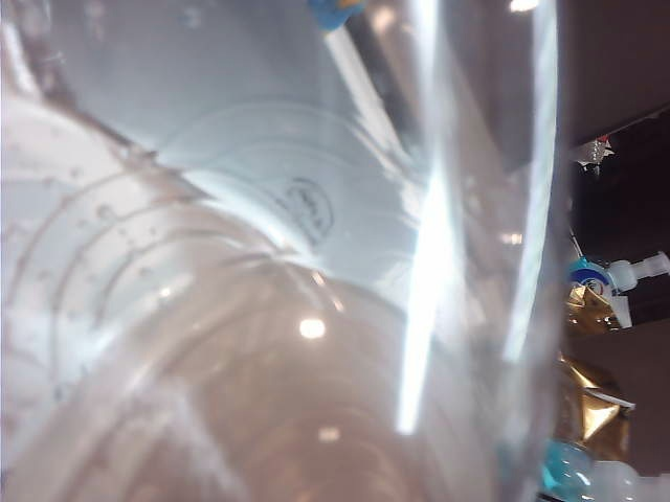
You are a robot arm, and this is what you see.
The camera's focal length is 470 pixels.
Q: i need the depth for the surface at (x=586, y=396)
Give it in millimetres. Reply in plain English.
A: The depth is 430 mm.
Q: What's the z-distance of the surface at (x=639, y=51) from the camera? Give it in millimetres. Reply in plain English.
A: I'd say 441 mm.
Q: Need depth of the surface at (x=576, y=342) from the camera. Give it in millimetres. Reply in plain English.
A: I'd say 550 mm.
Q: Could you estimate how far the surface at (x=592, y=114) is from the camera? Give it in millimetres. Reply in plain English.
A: About 479 mm.
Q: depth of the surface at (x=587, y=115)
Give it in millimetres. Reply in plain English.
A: The camera is 481 mm from the surface at (x=587, y=115).
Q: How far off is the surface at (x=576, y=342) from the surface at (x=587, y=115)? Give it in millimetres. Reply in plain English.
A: Around 253 mm.
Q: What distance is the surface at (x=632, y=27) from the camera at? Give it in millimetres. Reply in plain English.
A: About 438 mm.
